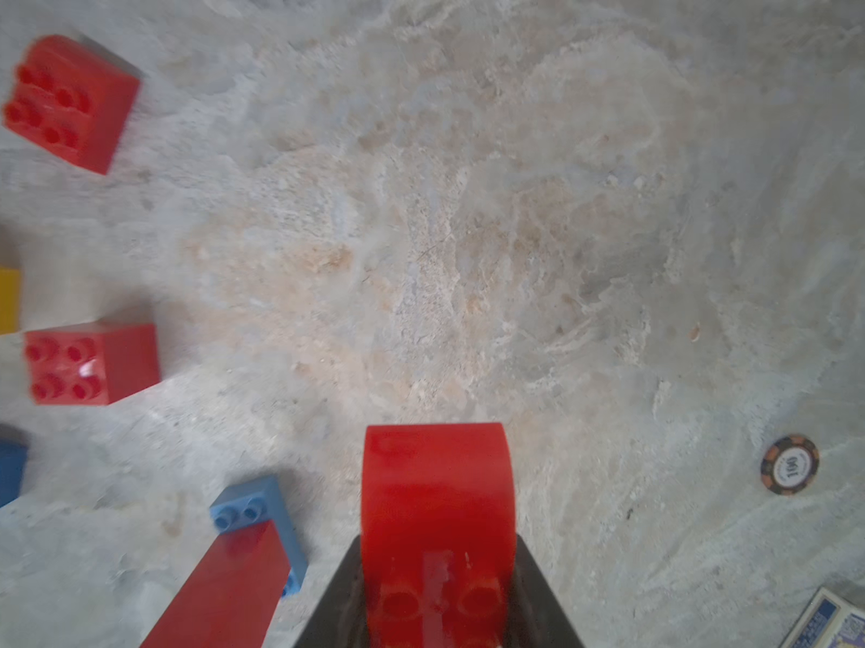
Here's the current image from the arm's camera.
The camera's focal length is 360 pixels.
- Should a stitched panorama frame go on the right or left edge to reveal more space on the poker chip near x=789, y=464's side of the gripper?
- Right.
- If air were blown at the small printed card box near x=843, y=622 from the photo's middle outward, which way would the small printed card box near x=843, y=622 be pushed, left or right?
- Right.
